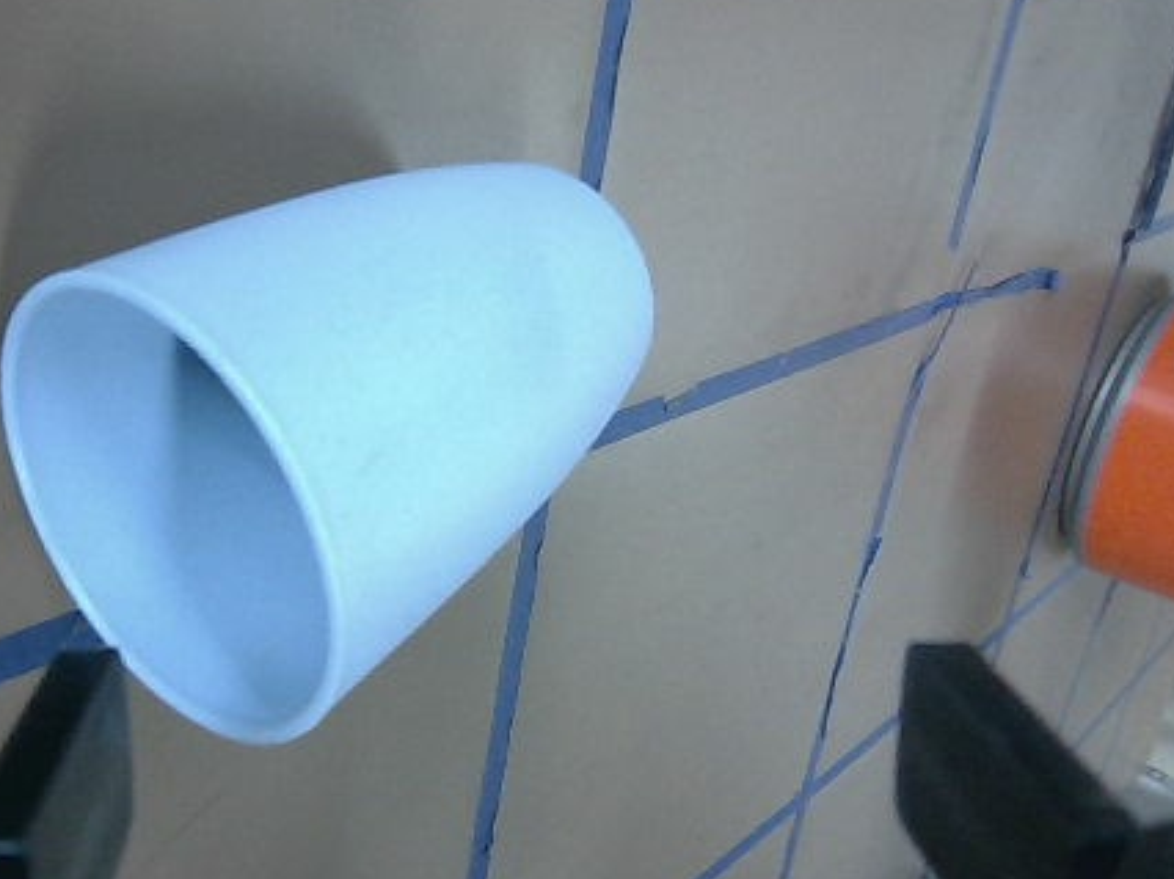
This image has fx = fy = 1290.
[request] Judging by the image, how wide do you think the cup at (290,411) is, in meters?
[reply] About 0.068 meters, judging by the image.
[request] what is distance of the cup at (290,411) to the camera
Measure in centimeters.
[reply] The camera is 16.6 centimeters from the cup at (290,411).
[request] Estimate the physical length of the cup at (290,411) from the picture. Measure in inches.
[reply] close to 4.3 inches
